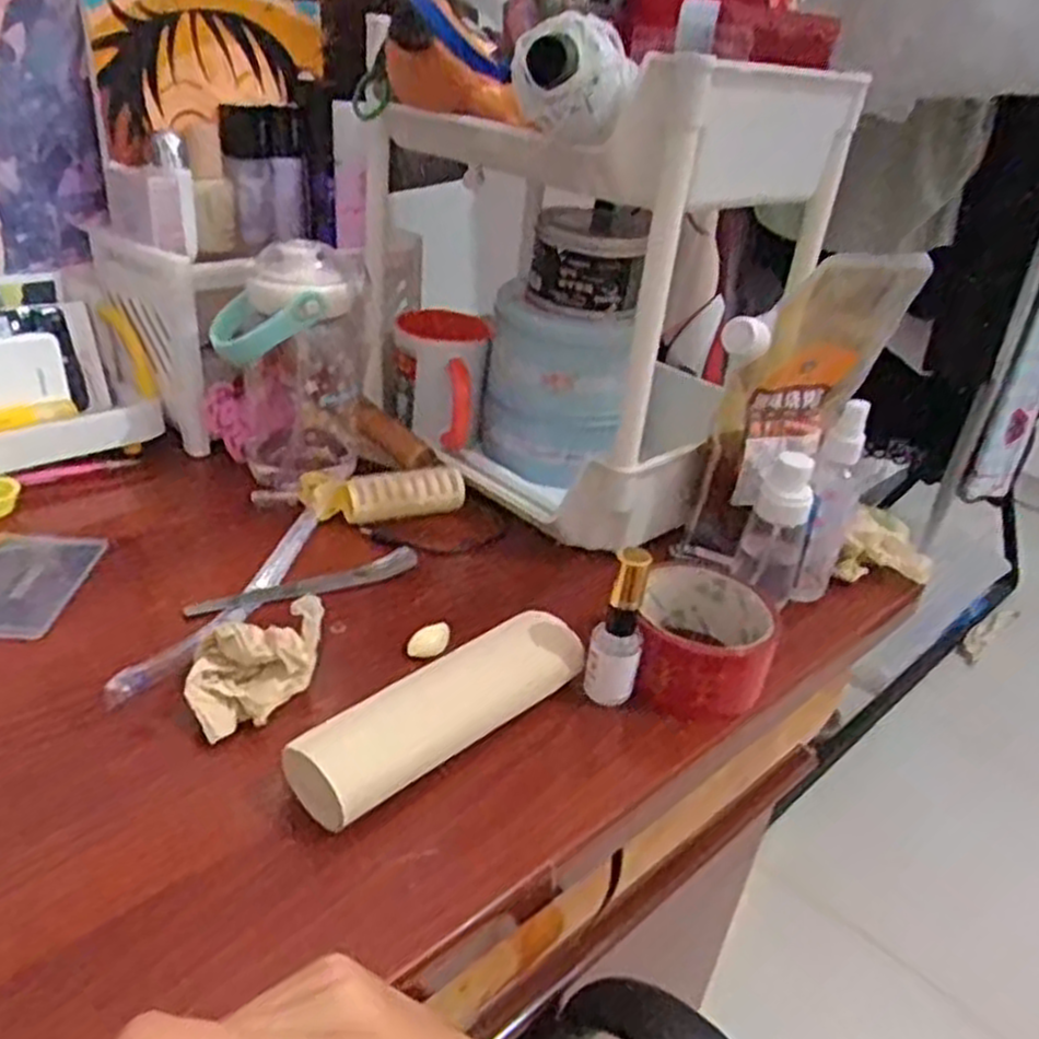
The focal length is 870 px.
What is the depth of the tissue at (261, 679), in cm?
46.2
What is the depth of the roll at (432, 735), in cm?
44.0
